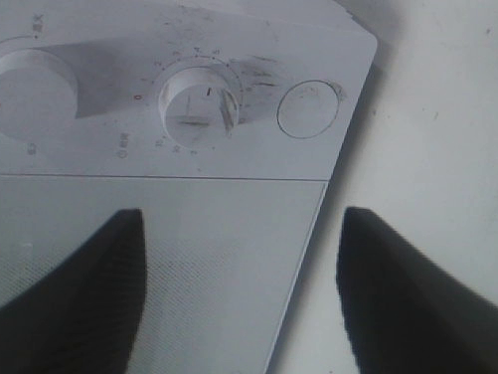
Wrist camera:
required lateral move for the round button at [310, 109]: Right.
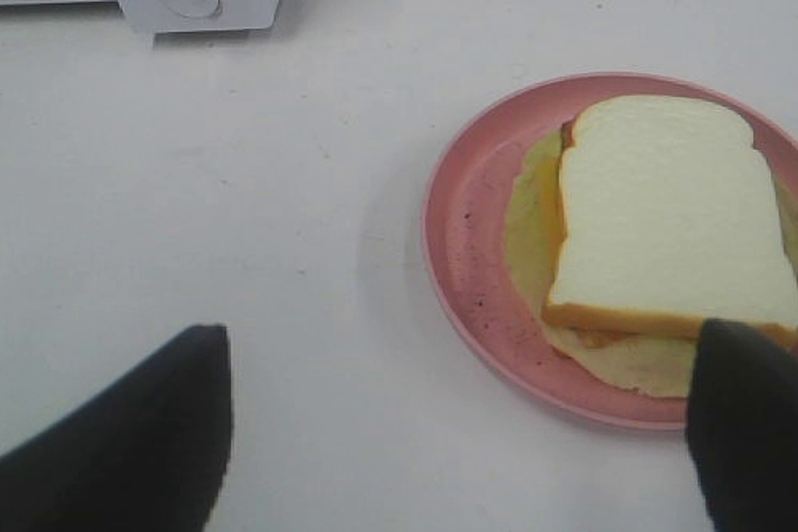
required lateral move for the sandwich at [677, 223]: Right.
